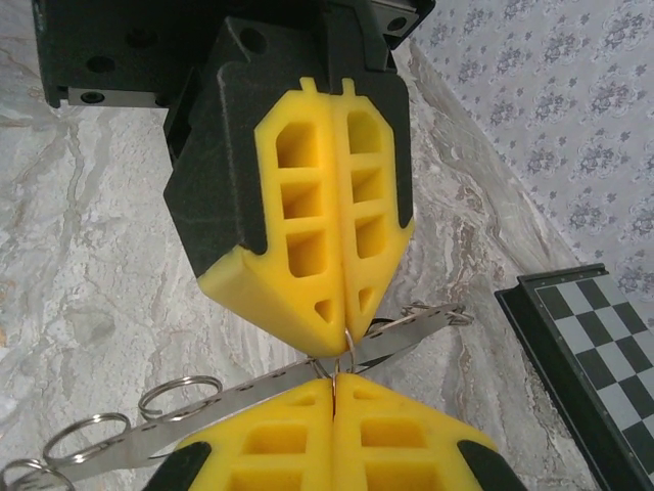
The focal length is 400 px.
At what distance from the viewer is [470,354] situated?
1.406 ft

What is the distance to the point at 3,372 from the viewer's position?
0.888 ft

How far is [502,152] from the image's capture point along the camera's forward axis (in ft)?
2.373

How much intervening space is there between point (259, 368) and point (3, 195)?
0.263 metres

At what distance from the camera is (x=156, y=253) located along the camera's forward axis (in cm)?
36.0

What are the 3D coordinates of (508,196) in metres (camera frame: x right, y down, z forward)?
(0.286, -0.078, 0.631)

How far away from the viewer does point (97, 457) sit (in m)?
0.123

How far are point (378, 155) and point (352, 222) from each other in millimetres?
19

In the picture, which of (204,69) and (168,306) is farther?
(168,306)

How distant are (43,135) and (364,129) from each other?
411 millimetres

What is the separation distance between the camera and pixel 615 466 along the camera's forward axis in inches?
15.17

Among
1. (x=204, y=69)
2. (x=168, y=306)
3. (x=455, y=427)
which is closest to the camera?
(x=455, y=427)

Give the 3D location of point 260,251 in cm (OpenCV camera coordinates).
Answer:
(-1.4, 0.1, 8.2)

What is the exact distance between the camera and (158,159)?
1.375 feet

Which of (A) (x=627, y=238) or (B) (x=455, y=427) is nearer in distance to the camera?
(B) (x=455, y=427)

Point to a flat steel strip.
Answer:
(245,394)

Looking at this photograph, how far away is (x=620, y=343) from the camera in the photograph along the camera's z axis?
0.468 metres

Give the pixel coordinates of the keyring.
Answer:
[353, 354]

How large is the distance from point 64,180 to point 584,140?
68.6 centimetres
